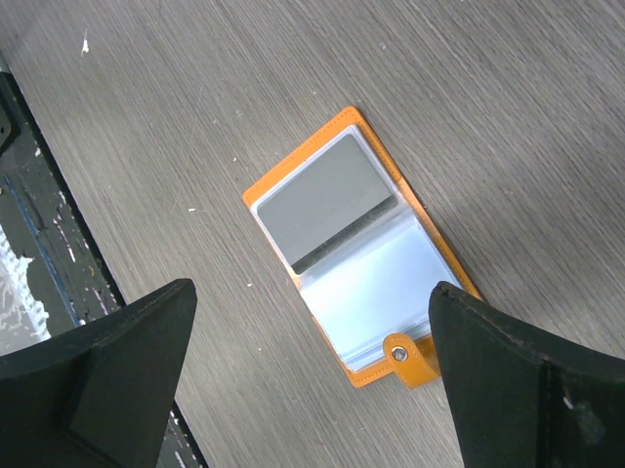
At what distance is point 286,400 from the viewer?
312 millimetres

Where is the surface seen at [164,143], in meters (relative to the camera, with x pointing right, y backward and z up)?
(-0.121, -0.348, 0.074)

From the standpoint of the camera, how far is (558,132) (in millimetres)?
223

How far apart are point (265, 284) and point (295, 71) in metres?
0.152

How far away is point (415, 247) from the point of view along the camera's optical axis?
250 millimetres

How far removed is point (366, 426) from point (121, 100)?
0.330 metres

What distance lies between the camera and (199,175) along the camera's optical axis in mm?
334

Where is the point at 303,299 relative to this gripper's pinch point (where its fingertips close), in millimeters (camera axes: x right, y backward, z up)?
(-5, -150, -27)

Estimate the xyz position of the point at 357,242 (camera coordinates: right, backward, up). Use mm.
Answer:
(29, -266, -5)

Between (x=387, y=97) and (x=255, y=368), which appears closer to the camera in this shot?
(x=387, y=97)

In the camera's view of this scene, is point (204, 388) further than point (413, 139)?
Yes

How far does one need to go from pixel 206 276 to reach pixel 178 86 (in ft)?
0.503

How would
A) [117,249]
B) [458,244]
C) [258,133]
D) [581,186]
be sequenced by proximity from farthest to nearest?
[117,249] > [258,133] > [458,244] > [581,186]

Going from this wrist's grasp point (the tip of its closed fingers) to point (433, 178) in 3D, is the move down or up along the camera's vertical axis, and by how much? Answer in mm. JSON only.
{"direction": "up", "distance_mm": 53}

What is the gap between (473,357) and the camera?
0.108 m

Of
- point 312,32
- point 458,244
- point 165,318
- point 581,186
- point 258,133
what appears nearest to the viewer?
point 165,318

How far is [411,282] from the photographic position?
0.829 ft

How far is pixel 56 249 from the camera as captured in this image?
42.2cm

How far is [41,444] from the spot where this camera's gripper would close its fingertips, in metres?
0.093

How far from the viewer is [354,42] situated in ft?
0.886

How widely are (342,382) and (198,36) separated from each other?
27.9 cm

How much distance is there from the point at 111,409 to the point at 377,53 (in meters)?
0.245

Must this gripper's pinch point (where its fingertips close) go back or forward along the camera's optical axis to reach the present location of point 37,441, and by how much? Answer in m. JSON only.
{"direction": "back", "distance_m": 0.082}

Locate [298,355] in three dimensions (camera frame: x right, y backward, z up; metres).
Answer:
(-0.010, -0.304, -0.088)

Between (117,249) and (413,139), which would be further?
(117,249)

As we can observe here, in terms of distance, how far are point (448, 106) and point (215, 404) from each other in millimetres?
283

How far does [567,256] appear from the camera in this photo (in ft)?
0.736
